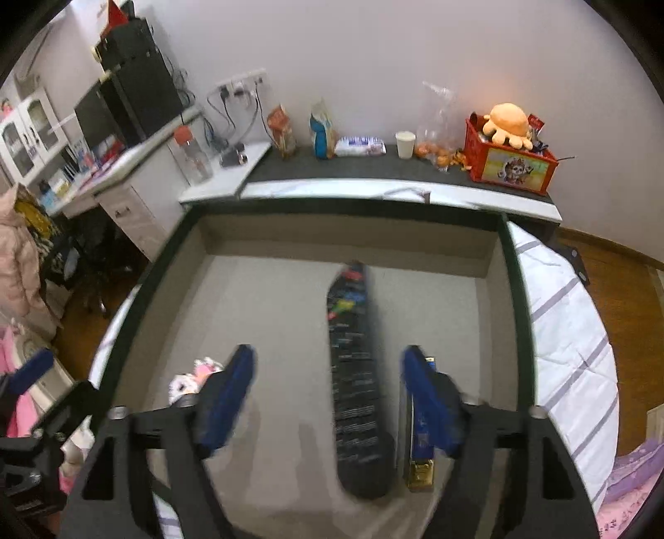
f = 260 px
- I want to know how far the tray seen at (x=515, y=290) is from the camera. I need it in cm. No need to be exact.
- I'd estimate 13 centimeters.
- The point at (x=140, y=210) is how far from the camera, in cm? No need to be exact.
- Roughly 75 centimeters from the viewpoint.
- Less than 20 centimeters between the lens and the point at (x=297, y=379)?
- Yes
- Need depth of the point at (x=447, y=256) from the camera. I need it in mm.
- 192 millimeters, roughly.
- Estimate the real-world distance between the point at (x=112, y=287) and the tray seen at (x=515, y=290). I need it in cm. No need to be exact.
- It comes to 203 centimeters.
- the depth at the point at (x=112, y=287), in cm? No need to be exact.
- Looks like 134 centimeters.
